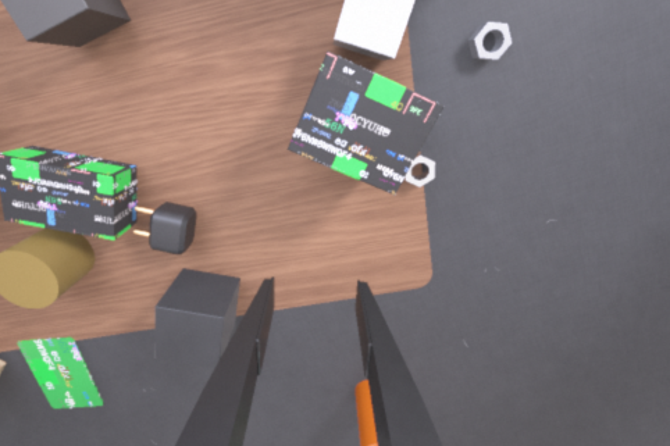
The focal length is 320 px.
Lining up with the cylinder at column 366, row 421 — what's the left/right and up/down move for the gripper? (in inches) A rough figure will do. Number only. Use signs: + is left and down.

-2, +7

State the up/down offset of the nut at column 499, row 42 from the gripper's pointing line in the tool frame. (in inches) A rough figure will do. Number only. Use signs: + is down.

-5

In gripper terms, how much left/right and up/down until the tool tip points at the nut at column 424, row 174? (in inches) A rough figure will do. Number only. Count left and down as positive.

-3, -1

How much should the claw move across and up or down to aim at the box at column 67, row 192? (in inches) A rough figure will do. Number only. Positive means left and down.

+6, -1

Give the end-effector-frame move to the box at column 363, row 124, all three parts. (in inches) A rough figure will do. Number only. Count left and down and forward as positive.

-1, -3, +1

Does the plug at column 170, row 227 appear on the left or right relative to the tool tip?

left

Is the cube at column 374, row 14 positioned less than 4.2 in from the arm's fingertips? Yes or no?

no

